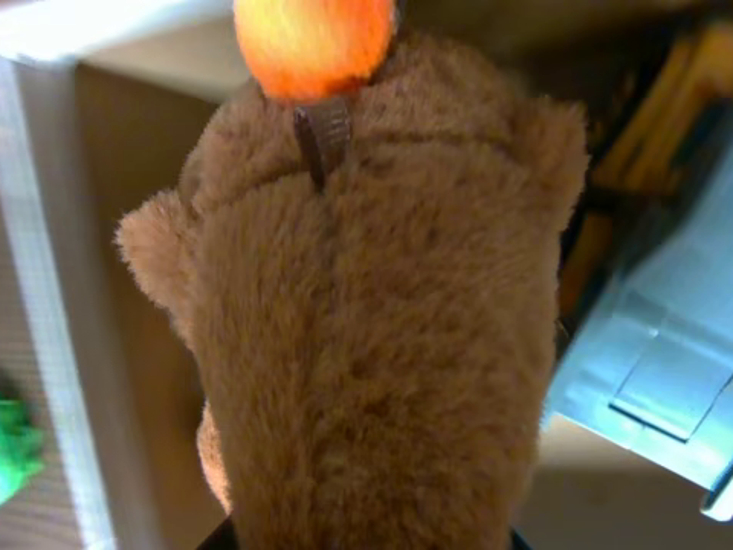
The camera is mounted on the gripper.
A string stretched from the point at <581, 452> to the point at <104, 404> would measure twenty centimetres.
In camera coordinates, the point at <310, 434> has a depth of six centimetres.
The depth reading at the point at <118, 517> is twenty-three centimetres.
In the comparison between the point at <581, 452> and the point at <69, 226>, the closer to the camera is the point at <581, 452>.
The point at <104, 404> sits twenty-two centimetres from the camera.
